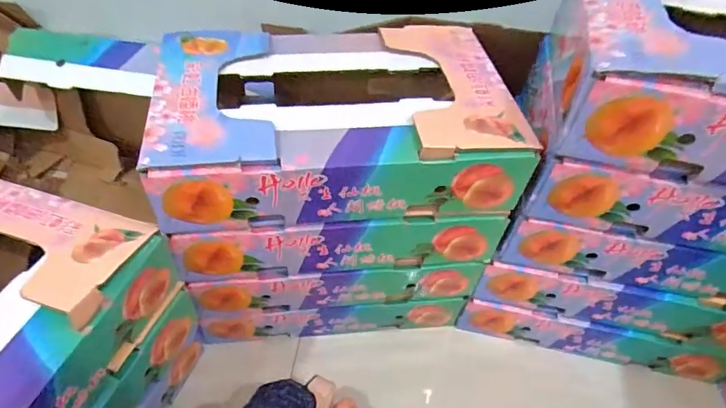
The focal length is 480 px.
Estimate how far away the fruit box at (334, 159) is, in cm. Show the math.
Opposite edges: (138, 167), (538, 141)
Physical size ≈ 47.9 cm
Size in pixels = √((538 - 138)² + (167 - 141)²) = 401 px
Distance = focal length · physical size / size in pixels = 480 · 47.9 / 401 = 57.3 cm
